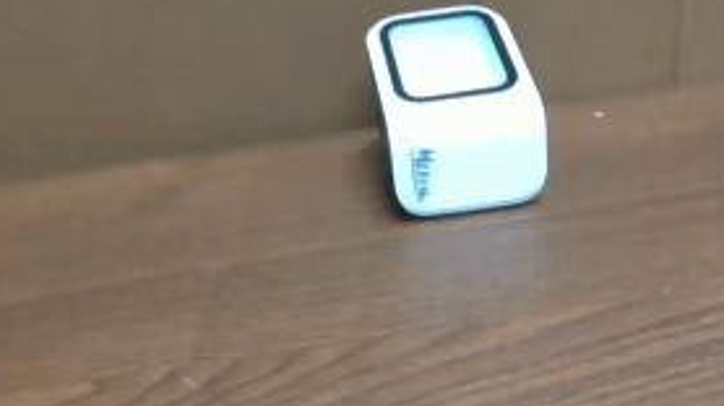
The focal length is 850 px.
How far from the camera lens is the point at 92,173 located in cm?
60.5

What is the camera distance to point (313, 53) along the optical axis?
2.004ft

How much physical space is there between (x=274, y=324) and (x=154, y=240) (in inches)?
5.04

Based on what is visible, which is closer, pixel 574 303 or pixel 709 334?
pixel 709 334

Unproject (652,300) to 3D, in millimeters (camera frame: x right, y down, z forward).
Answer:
(135, 46, 404)

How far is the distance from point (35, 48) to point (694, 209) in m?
0.441

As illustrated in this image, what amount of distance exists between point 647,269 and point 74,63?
0.407 metres

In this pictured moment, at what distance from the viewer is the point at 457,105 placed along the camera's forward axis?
482 mm

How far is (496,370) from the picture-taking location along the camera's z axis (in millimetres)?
370

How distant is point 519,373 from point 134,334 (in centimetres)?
19.2

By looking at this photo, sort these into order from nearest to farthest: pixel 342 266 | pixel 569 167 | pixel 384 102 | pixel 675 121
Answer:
pixel 342 266
pixel 384 102
pixel 569 167
pixel 675 121

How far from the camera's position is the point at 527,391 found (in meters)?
0.357

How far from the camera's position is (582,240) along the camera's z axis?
1.499 ft

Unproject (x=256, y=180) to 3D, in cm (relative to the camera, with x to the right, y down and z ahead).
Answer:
(-7.1, -1.4, 56.2)

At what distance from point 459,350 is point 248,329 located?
10.4 cm

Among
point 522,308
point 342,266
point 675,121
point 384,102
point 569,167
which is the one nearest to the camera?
point 522,308

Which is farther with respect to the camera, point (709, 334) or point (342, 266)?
point (342, 266)

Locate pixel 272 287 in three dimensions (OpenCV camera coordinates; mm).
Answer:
(-48, 45, 446)

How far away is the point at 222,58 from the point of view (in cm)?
60.6

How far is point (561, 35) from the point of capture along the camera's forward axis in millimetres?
625

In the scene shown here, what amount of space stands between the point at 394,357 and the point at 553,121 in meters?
0.272

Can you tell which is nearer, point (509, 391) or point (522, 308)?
point (509, 391)

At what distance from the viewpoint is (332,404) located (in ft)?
1.185
